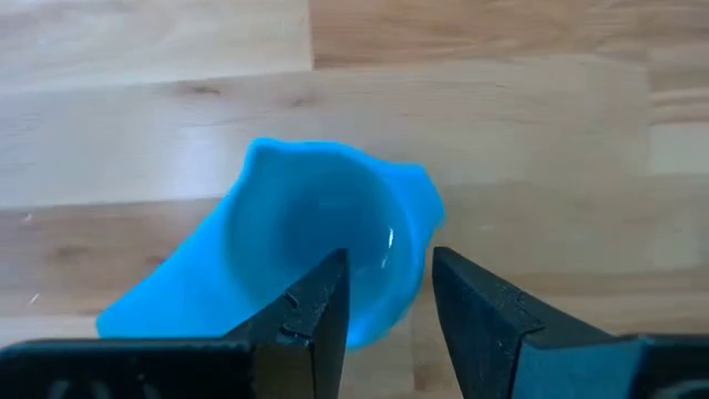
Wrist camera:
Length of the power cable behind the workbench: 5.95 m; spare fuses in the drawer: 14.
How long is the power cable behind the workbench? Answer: 5.95 m
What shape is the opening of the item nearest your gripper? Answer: Roughly round
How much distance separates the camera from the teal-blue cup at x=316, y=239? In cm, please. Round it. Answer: 13 cm
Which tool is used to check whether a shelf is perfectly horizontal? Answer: A spirit level
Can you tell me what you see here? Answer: A bright blue cup-like object sits on a light wooden surface, with my dark gripper fingers reaching in at the bottom of the view.
